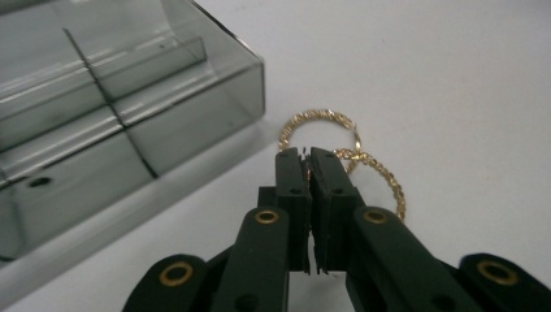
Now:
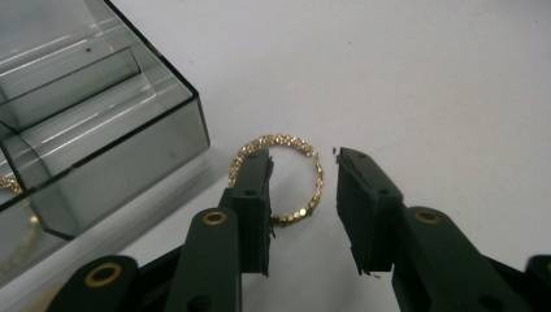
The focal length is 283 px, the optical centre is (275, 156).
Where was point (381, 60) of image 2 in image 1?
[411, 54]
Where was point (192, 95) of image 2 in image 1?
[257, 61]
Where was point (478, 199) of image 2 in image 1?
[509, 167]
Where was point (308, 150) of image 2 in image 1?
[347, 122]
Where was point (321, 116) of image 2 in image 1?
[358, 97]
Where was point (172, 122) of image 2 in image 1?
[242, 80]
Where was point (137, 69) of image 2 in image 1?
[202, 57]
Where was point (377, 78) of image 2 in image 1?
[408, 68]
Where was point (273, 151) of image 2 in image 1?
[316, 123]
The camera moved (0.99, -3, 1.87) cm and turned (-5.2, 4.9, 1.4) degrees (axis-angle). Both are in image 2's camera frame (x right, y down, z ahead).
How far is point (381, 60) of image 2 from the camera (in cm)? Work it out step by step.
Match in image 1: (411, 54)
Lens distortion: small
Without the rotation = (411, 54) rotated by (5.2, -4.9, -1.4) degrees = (384, 25)
Parallax in y = 25 − 60 = -35 px
Pixels from centre = 25 − 156 = -131 px
Depth = (focal length × move down − pixels from centre × move ahead) / parallax = (283 × (-3) − (-131) × 1.87) / (-35) = (-849 − (-244.97)) / (-35) = -604.03 / (-35) = 17.3 cm
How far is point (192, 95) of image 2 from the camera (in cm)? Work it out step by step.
Match in image 1: (257, 61)
Lens distortion: small
Without the rotation = (257, 61) rotated by (5.2, -4.9, -1.4) degrees = (229, 31)
Parallax in y = 31 − 95 = -64 px
Pixels from centre = 31 − 156 = -125 px
Depth = (focal length × move down − pixels from centre × move ahead) / parallax = (283 × (-3) − (-125) × 1.87) / (-64) = (-849 − (-233.75)) / (-64) = -615.25 / (-64) = 9.6 cm
